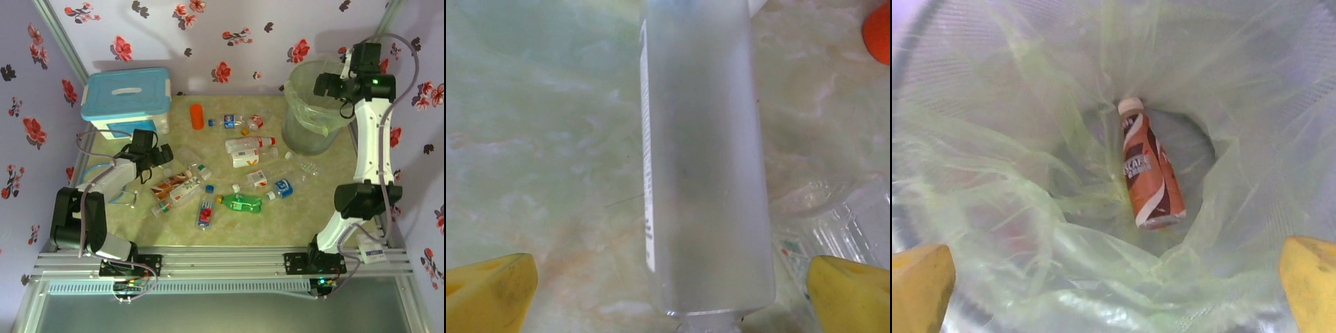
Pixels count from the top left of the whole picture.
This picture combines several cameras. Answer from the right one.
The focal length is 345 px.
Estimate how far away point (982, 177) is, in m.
0.241
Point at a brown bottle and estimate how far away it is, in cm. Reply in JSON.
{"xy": [1149, 175], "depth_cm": 38.5}
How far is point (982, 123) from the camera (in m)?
0.262
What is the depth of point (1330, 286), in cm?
7.3
